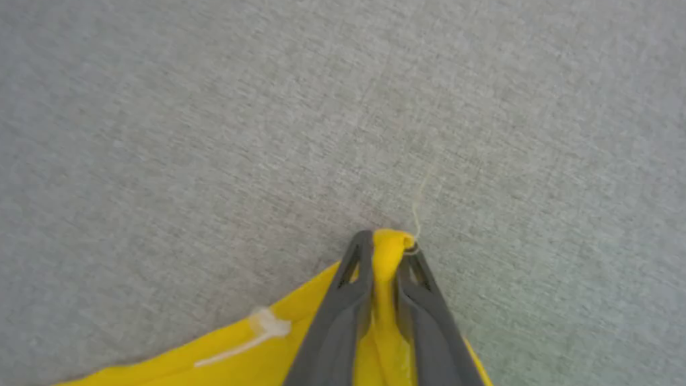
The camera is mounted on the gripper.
Distance of the spot at pixel [220, 364] from the lens? (in cm)

Roughly 9.9 cm

Estimate depth: the spot at pixel [245, 360]. (in cm)

Roughly 9.8 cm

Can you estimate how far the spot at pixel [327, 139] is from the spot at pixel [147, 170]? (in cm)

Roughly 5.9 cm

Camera-to-spot at pixel [530, 48] range? (in cm)

Roughly 11.0 cm

What is the distance between the camera and the spot at pixel [161, 315]? (in cm)

Roughly 10.6 cm

